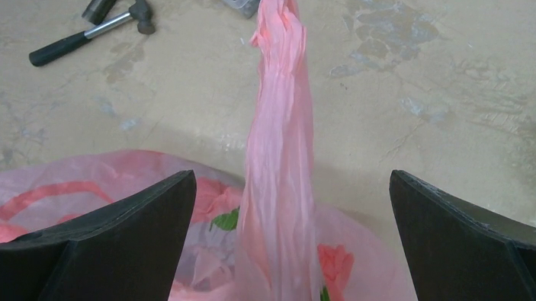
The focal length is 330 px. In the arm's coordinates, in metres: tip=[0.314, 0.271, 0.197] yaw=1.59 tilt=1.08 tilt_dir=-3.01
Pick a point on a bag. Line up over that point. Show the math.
Bag: pixel (277, 248)
Going straight down, the gripper lands at: (291, 181)
Gap right in the picture ≈ -0.004 m
Gap up in the picture ≈ -0.027 m
Picture right, in the arm's axes = (cos(yaw), sin(yaw)) = (cos(1.59), sin(1.59)) = (-0.019, 1.000)
Picture up, in the arm's axes = (-sin(yaw), cos(yaw)) = (-1.000, -0.019)
Move = gap right × picture right + gap up × picture up = -0.004 × (-0.019, 1.000) + (-0.027) × (-1.000, -0.019) = (0.027, -0.003) m
New position = tip + move = (0.314, 0.271) + (0.027, -0.003) = (0.341, 0.268) m
Distance to move = √(0.027² + (-0.003)²) = 0.027 m
Lined up before moving (within 0.02 m)? 0.027 ≥ 0.02, so no
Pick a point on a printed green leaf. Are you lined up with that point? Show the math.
Printed green leaf: pixel (226, 221)
Going straight down, the gripper lands at: (291, 181)
Gap right in the picture ≈ -0.064 m
Gap up in the picture ≈ -0.021 m
Picture right, in the arm's axes = (cos(yaw), sin(yaw)) = (cos(1.59), sin(1.59)) = (-0.019, 1.000)
Picture up, in the arm's axes = (-sin(yaw), cos(yaw)) = (-1.000, -0.019)
Move = gap right × picture right + gap up × picture up = -0.064 × (-0.019, 1.000) + (-0.021) × (-1.000, -0.019) = (0.022, -0.064) m
New position = tip + move = (0.314, 0.271) + (0.022, -0.064) = (0.336, 0.207) m
Distance to move = √(0.022² + (-0.064)²) = 0.068 m
Lined up (within 0.02 m)? 0.068 ≥ 0.02, so no
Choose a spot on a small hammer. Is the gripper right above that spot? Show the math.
Small hammer: pixel (140, 11)
Going straight down, the gripper lands at: (291, 181)
Gap right in the picture ≈ -0.210 m
Gap up in the picture ≈ 0.207 m
Picture right, in the arm's axes = (cos(yaw), sin(yaw)) = (cos(1.59), sin(1.59)) = (-0.019, 1.000)
Picture up, in the arm's axes = (-sin(yaw), cos(yaw)) = (-1.000, -0.019)
Move = gap right × picture right + gap up × picture up = -0.210 × (-0.019, 1.000) + 0.207 × (-1.000, -0.019) = (-0.203, -0.214) m
New position = tip + move = (0.314, 0.271) + (-0.203, -0.214) = (0.111, 0.057) m
Distance to move = √((-0.203)² + (-0.214)²) = 0.295 m
Lined up (within 0.02 m)? 0.295 ≥ 0.02, so no
